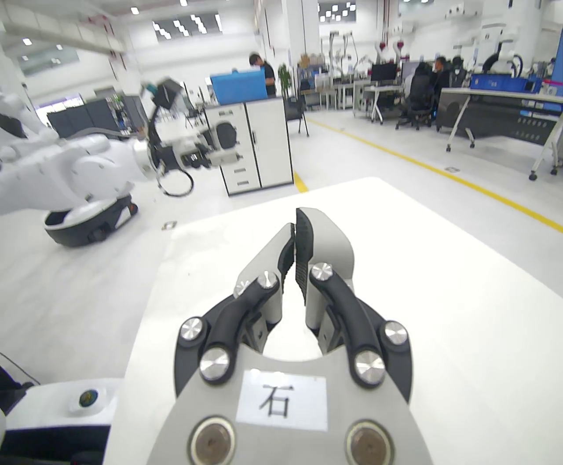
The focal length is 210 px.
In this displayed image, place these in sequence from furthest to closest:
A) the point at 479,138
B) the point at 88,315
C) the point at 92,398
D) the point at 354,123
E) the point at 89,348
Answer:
the point at 354,123 → the point at 479,138 → the point at 88,315 → the point at 89,348 → the point at 92,398

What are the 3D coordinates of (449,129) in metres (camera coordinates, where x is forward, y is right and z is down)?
(3.315, 2.710, -1.549)

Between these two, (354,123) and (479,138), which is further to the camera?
(354,123)

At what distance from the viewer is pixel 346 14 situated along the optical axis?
5.134 meters

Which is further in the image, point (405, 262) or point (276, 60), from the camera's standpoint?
point (276, 60)

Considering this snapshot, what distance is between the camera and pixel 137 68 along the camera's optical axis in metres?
5.059

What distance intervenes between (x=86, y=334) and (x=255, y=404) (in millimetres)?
1720

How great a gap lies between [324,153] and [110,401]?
3399mm

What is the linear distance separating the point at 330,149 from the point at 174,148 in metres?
3.337

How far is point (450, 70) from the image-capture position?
3.102 meters

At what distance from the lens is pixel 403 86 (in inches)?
154.59

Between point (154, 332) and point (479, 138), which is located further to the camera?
point (479, 138)

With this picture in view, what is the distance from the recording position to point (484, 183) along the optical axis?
1778 mm

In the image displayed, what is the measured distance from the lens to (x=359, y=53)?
560.1cm

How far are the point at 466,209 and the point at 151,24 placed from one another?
7499mm

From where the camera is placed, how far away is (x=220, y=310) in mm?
78

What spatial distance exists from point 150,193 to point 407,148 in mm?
3738

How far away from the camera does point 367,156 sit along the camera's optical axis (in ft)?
9.420

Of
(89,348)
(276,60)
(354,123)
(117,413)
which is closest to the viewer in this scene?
(117,413)

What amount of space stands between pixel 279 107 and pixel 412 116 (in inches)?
120.43

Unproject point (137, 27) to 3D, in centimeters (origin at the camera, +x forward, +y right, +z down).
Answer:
(460.8, -372.2, -489.1)

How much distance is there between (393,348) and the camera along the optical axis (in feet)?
0.217

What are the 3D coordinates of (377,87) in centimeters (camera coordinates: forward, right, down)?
(427.7, 192.8, -286.9)
